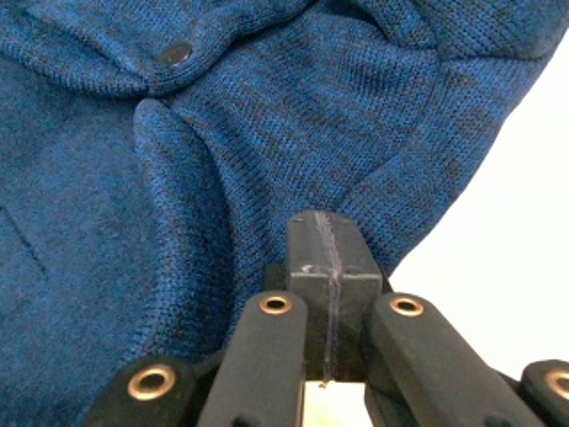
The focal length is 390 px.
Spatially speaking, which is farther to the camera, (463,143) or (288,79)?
(288,79)

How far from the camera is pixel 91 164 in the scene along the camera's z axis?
0.385ft

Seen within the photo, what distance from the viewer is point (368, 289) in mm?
74

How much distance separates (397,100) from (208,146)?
0.059 meters

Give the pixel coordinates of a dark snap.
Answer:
(175, 54)

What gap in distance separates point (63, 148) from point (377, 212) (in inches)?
3.96

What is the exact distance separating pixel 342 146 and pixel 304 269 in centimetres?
4.9

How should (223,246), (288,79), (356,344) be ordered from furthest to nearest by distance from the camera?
(288,79), (223,246), (356,344)

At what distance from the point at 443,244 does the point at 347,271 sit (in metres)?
0.061

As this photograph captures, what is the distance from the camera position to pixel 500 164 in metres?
0.135

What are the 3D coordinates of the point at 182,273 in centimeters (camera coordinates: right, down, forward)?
(-2.4, 1.4, 9.0)

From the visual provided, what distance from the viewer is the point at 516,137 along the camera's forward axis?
0.138m

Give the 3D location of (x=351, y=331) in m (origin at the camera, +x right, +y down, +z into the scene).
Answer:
(0.013, 0.023, 0.077)

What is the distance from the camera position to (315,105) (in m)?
0.122

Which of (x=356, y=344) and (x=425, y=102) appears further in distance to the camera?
(x=425, y=102)

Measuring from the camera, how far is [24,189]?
11.3cm

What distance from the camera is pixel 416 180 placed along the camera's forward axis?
9.9 centimetres

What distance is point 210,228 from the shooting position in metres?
0.096
